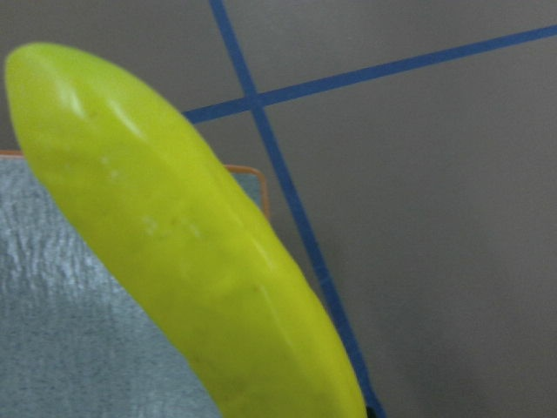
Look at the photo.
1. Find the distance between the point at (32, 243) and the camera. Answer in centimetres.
19.7 centimeters
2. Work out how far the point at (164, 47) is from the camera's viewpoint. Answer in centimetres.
29.3 centimeters
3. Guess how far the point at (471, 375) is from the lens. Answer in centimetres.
31.7 centimeters
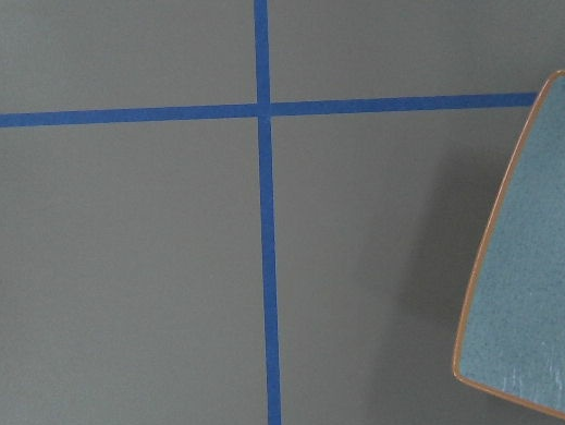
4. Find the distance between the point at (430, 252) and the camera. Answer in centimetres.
38.8 centimeters
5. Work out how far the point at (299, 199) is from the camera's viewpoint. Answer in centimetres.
38.6 centimeters
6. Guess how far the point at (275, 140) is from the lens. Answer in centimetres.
38.6 centimeters
